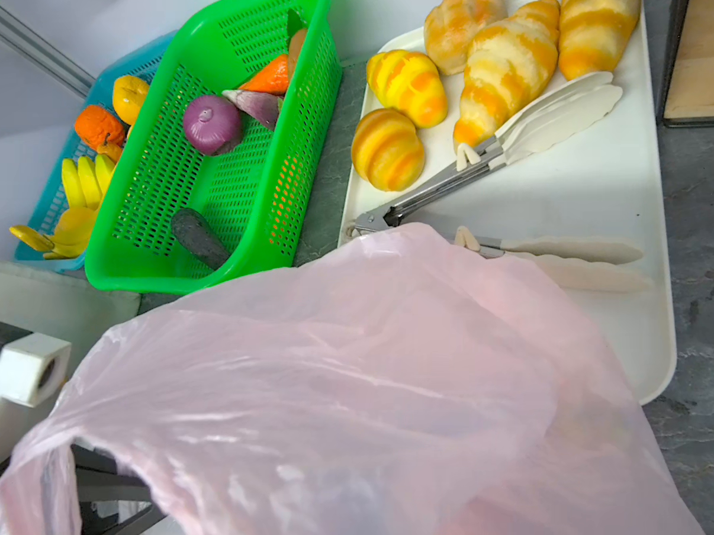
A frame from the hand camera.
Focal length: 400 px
Want the purple onion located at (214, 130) closer to the image centre? Push it from which side, right or left?
left
Suppose the image is mirrored across its vertical midline. Is the white tray located at (585, 187) then right or left of centre?
left
If someone looks at this photo as it is, which side, right or left, should they search for the purple onion?
left
